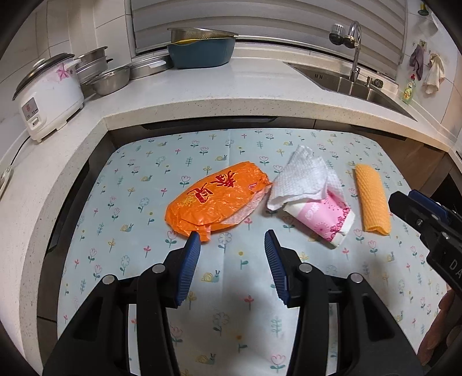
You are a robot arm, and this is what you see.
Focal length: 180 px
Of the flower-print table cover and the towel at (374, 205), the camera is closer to the flower-print table cover.
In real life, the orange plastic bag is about 143 mm long.
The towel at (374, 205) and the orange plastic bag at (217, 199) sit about 235 mm from each other.
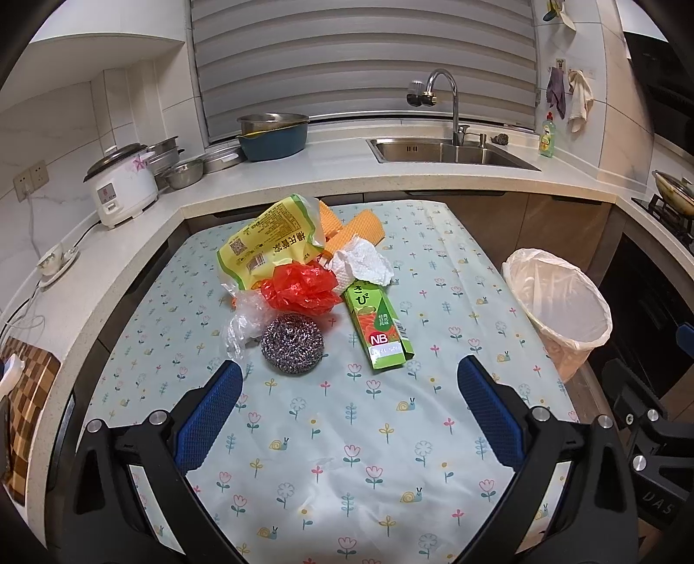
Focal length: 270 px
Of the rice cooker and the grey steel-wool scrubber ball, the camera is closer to the grey steel-wool scrubber ball.
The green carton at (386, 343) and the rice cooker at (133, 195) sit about 845 mm from each other.
